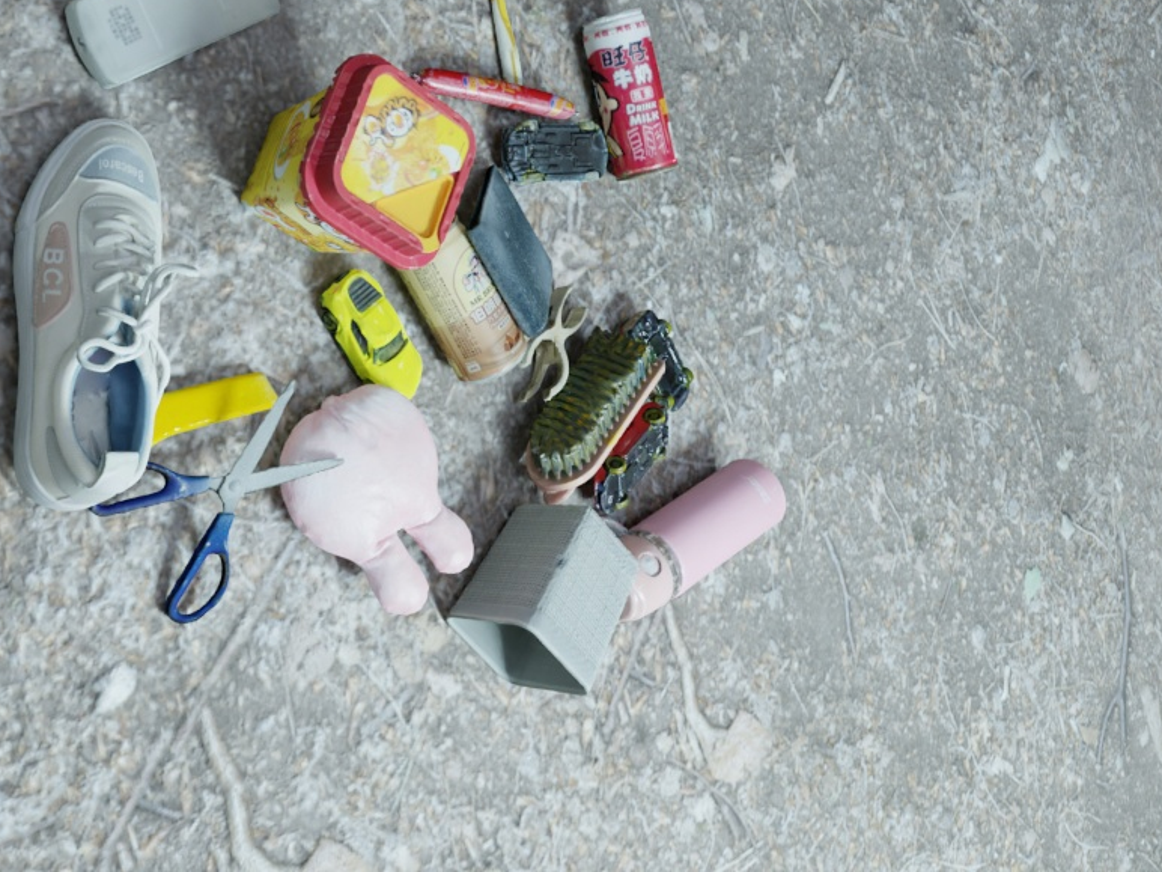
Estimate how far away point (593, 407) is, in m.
1.051
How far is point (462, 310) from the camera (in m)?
0.975
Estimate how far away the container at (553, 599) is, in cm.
102.9
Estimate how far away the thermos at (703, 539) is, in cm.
114.0
